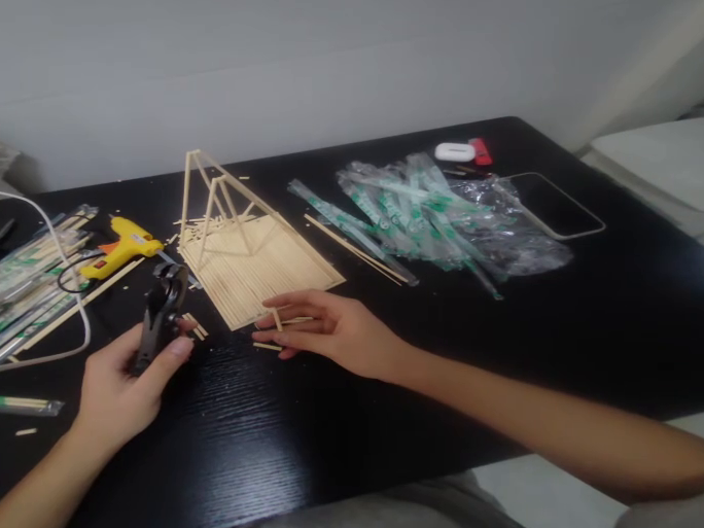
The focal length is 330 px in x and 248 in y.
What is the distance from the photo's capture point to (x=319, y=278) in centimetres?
40.6

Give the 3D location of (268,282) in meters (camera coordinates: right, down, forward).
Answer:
(-0.103, 0.030, 0.397)

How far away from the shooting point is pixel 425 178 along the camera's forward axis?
0.513 meters

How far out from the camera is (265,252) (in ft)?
1.372

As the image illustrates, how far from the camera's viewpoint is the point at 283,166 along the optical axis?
526 millimetres

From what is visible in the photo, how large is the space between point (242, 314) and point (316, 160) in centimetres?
35.4

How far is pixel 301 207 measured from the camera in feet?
1.733

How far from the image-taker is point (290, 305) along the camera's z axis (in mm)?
323

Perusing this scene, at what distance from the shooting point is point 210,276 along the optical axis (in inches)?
15.31

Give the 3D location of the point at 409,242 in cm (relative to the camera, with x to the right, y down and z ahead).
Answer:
(7.0, -3.7, 44.9)

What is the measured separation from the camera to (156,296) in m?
0.216

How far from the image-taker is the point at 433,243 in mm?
461

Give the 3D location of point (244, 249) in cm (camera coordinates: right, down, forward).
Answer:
(-14.3, -2.6, 41.7)

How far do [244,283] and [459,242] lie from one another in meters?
0.283

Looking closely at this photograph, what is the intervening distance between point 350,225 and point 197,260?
0.220 metres
